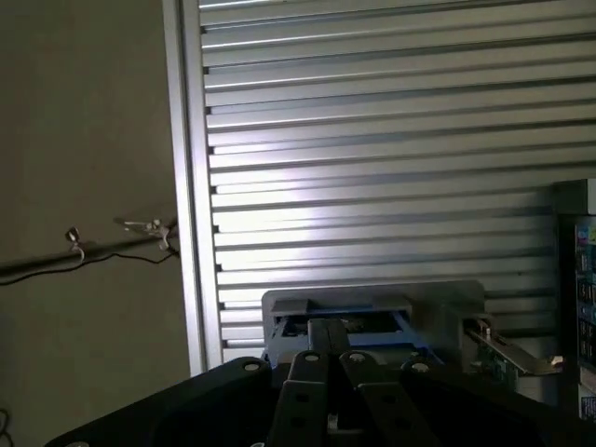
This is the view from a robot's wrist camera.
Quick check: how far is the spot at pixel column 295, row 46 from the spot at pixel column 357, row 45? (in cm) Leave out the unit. 6.0
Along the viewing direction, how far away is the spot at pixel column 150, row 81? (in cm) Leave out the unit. 124.0
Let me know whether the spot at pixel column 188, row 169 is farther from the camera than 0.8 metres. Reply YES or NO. NO
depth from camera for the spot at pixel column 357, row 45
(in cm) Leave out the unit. 35.6
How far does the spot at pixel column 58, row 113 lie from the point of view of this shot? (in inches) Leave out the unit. 50.8
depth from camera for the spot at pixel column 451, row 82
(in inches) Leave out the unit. 13.8
